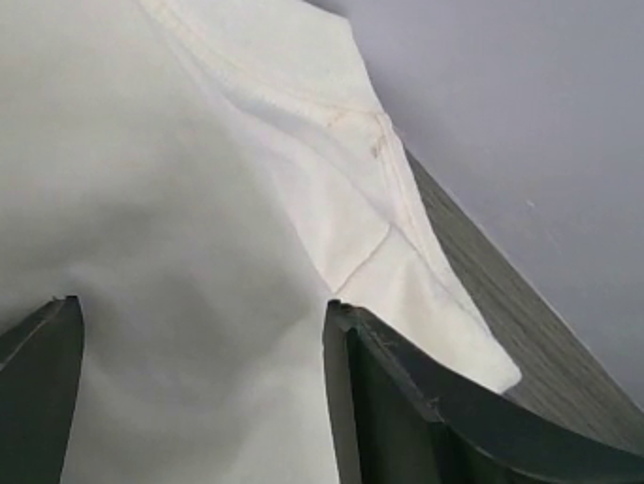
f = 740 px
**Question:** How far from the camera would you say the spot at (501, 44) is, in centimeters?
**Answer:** Roughly 18.8 cm.

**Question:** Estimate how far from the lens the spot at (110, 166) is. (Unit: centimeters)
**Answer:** About 14.8 cm from the camera.

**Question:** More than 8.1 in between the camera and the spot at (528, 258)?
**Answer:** yes

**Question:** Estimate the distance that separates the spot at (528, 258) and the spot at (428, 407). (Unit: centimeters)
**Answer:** About 18.3 cm apart.

